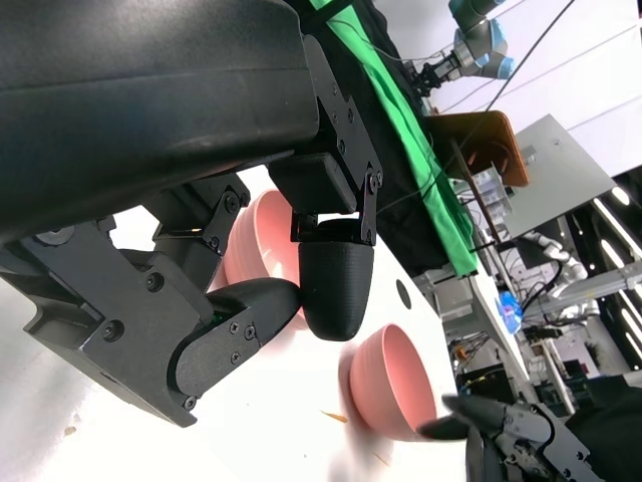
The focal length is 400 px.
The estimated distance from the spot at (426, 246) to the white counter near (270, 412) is 0.9 m.
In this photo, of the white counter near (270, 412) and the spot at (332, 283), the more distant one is the white counter near (270, 412).
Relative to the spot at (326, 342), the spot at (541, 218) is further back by 1.0 m.
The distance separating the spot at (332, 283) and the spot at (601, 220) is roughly 5.0 m.
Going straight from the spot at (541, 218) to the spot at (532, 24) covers 1.2 m.
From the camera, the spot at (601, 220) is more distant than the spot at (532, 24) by 2.3 m.
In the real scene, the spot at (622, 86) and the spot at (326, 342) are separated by 2.5 m, point to point.
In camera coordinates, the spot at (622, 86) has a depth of 2.1 m.
